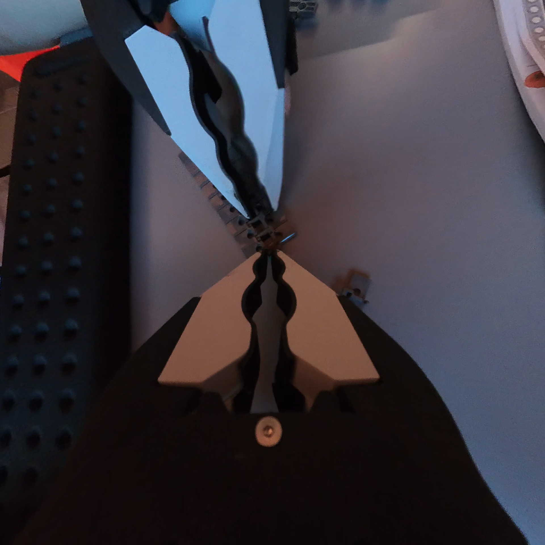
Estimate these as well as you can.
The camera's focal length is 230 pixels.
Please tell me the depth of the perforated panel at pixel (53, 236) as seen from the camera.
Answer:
16.5 centimetres.
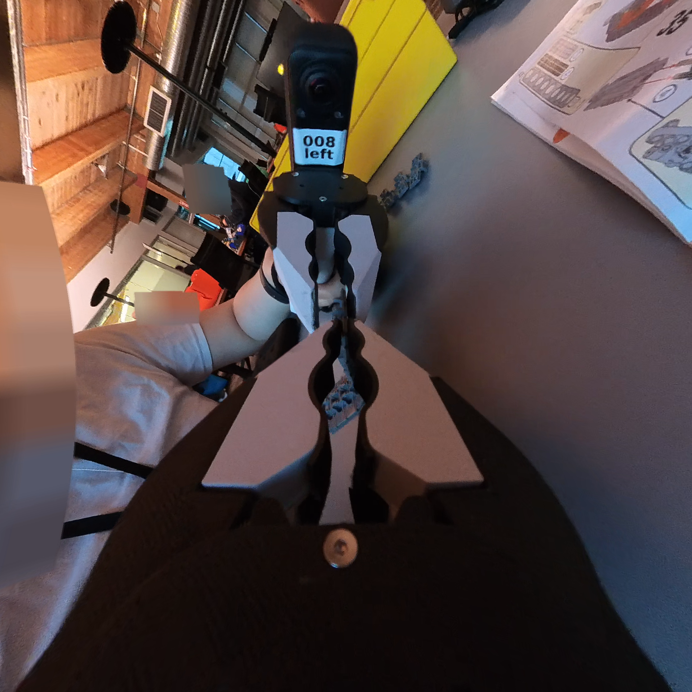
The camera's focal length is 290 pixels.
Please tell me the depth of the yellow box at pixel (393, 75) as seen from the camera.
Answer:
28.2 centimetres.
